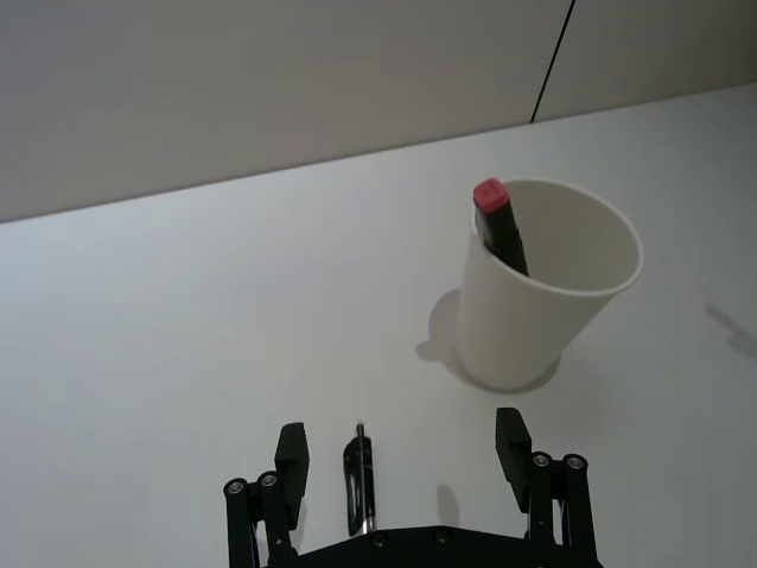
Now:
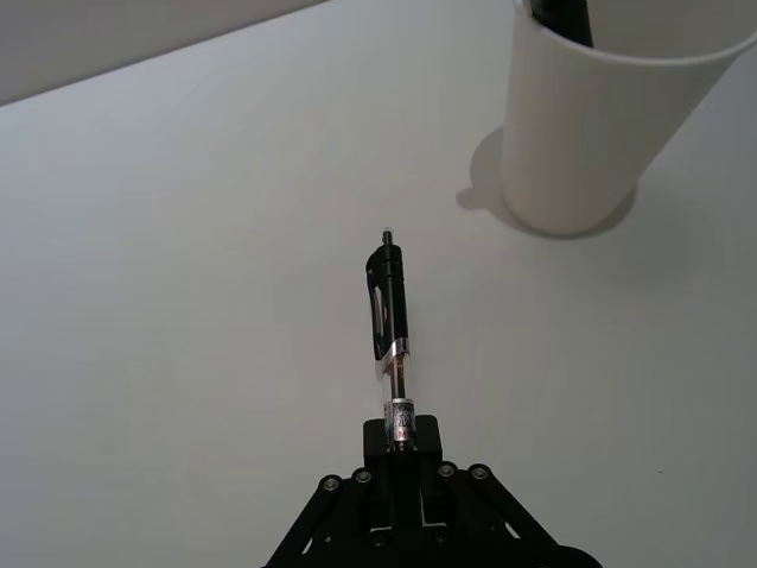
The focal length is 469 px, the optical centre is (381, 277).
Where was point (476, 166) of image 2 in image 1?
[433, 323]
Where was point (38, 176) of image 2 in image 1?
[39, 294]
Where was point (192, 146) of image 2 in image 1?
[188, 280]
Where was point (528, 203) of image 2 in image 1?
[475, 363]
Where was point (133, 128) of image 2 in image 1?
[135, 258]
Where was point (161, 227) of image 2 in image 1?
[153, 354]
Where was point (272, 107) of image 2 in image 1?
[263, 252]
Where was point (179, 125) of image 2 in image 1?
[178, 259]
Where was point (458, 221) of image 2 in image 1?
[417, 370]
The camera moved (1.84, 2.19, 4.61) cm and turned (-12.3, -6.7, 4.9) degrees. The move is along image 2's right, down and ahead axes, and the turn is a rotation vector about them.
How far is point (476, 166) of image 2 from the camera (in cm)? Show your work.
In image 1: (433, 323)
Lens distortion: small
With the camera's turn undone = (433, 323) rotated by (12.3, 6.7, -4.9) degrees = (489, 215)
Parallax in y = 215 - 166 = 49 px
Pixels from centre = 215 - 277 = -62 px
Depth = (focal length * move down - pixels from centre * move ahead) / parallax = (469 * 2.19 - (-62) * 4.61) / 49 = (1027.11 - (-285.82)) / 49 = 1312.93 / 49 = 26.8 cm
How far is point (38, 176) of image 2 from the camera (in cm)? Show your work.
In image 1: (39, 294)
Lens distortion: small
With the camera's turn undone = (39, 294) rotated by (12.3, 6.7, -4.9) degrees = (113, 220)
Parallax in x = 113 - 38 = 75 px
Pixels from centre = 113 - 381 = -268 px
Depth = (focal length * move right - pixels from centre * move ahead) / parallax = (469 * 1.84 - (-268) * 4.61) / 75 = (862.96 - (-1235.48)) / 75 = 2098.44 / 75 = 28.0 cm
